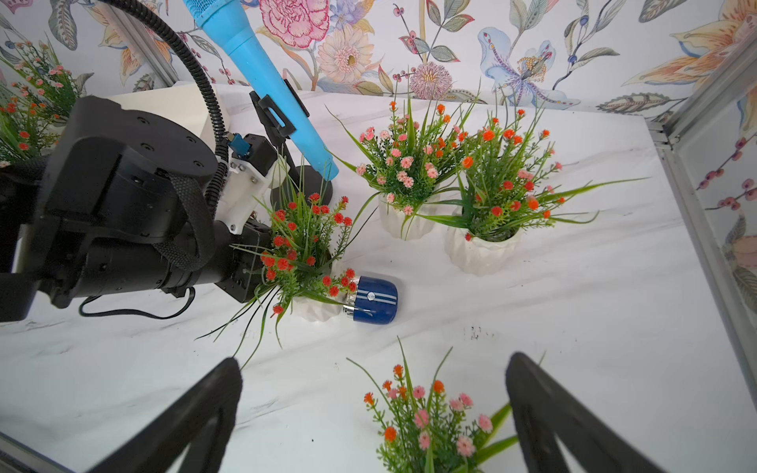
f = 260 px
> With the camera's rightward direction counted as positive, is the sideways correction the gripper needs to line up with the blue microphone near 262,81 negative or positive?
Negative
> Suppose the picture were reflected as in a mirror. Where would the blue microphone near 262,81 sit relative to the gripper, left or right?
Right
> If this picture were rotated 90 degrees clockwise, which of the blue striped cap near 375,298 or the blue microphone near 262,81 would be further left?
The blue striped cap
